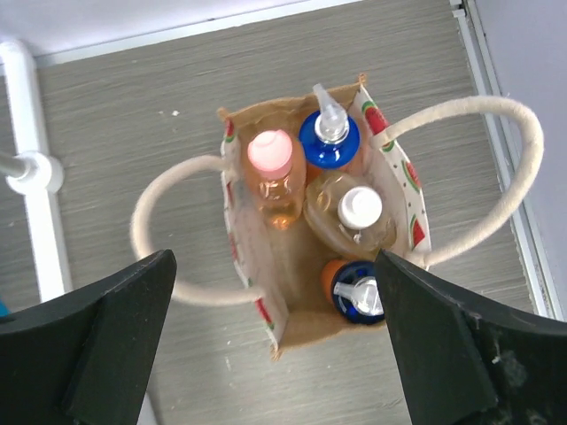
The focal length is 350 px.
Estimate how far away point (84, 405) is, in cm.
8.4
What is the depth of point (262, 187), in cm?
27.4
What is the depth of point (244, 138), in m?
0.32
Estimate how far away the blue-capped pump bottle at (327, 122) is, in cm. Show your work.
Actual span: about 7.5 cm
Opposite edges: (321, 85), (335, 169)
Span in the image = sqrt((335 - 321)^2 + (169 - 85)^2) = 85 px
Distance = focal length * actual span / span in the image = 350 * 7.5 / 85 = 30.9 cm
